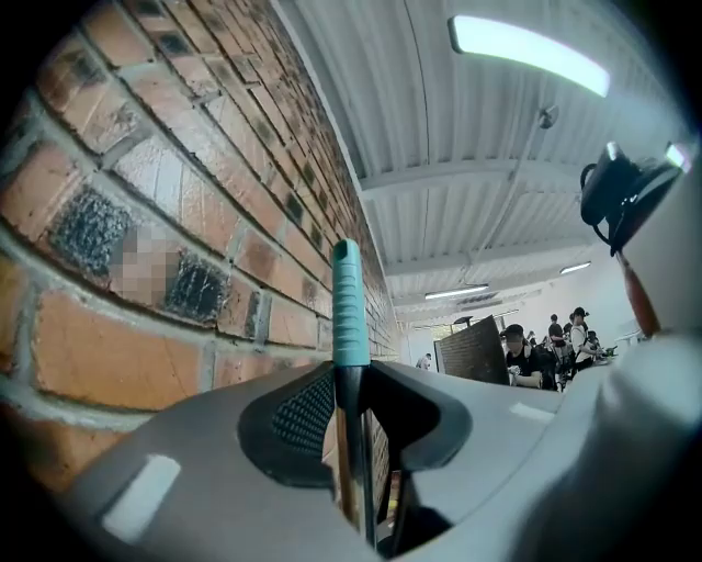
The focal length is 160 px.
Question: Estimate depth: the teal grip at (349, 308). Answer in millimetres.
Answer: 107

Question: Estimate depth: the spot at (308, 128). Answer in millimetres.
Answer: 339

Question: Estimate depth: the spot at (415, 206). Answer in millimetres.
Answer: 1615

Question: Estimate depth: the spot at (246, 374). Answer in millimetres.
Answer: 122

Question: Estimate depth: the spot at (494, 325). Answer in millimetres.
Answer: 774

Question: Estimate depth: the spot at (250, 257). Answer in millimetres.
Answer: 154

